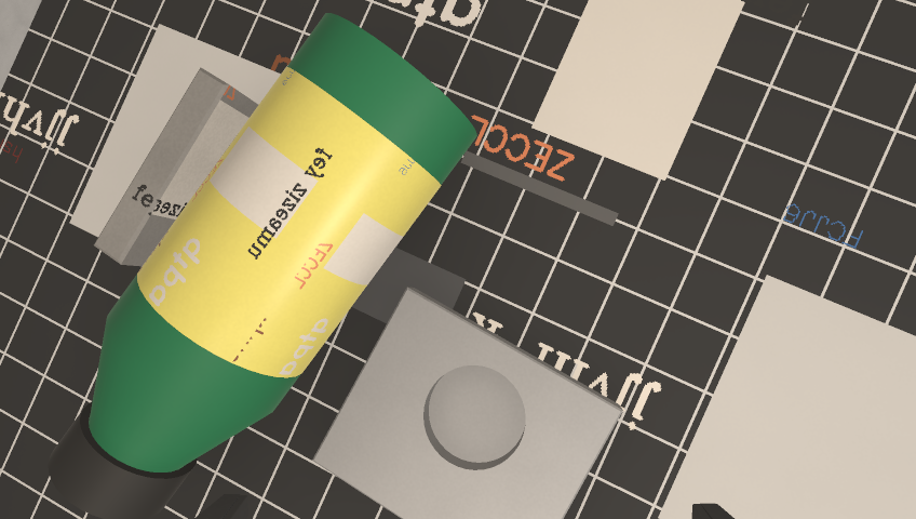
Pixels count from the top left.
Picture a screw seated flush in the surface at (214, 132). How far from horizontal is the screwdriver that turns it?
0°
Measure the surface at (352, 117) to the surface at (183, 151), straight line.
5 centimeters
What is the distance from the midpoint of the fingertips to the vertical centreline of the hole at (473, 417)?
1 centimeter
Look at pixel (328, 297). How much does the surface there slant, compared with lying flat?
66°
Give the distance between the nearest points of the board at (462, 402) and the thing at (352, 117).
1 centimeter
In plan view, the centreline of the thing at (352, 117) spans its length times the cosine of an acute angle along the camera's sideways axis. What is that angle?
53°
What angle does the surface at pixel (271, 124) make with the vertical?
68°
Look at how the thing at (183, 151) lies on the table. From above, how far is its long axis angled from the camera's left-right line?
58°
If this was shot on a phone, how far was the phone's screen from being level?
10°
